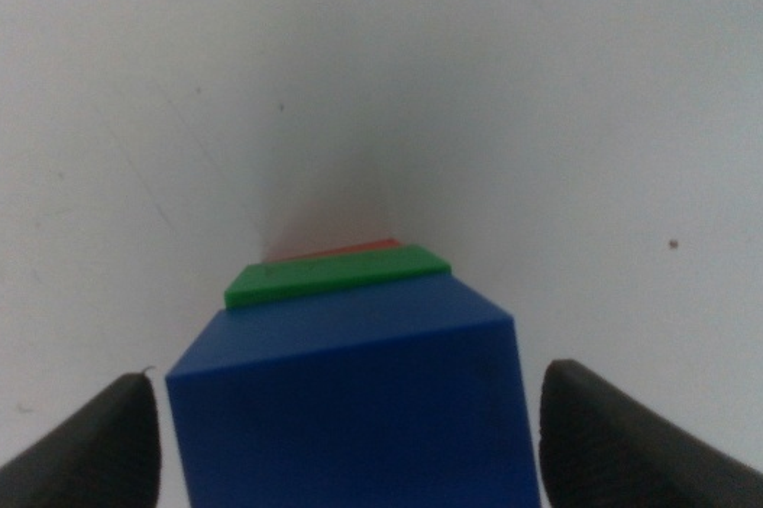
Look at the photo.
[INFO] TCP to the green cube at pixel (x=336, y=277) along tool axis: 71 millimetres
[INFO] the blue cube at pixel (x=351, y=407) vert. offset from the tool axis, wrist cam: 1 millimetre up
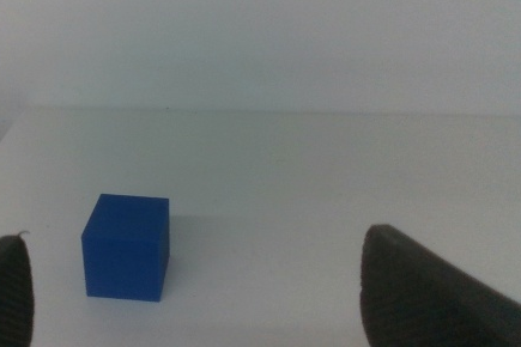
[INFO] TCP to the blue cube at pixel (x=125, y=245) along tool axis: 192 millimetres
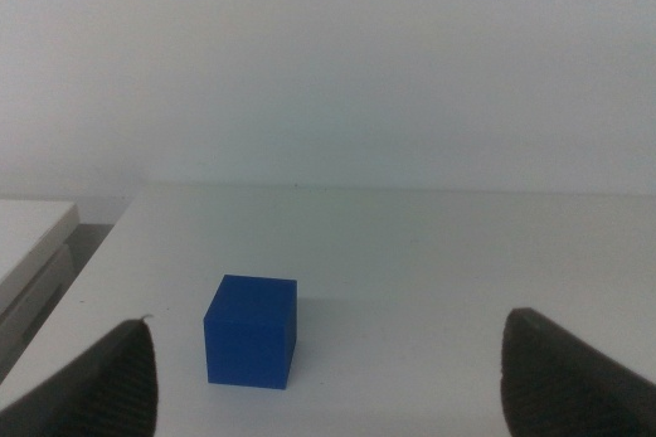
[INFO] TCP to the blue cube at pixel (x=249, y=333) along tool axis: 192 millimetres
